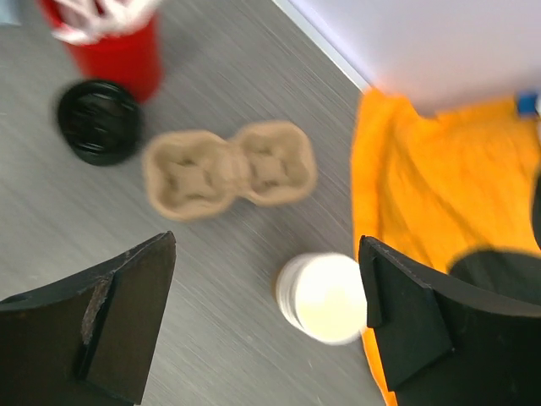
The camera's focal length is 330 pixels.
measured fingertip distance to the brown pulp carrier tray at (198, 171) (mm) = 314
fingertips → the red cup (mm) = 307
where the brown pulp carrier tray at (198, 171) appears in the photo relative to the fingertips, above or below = above
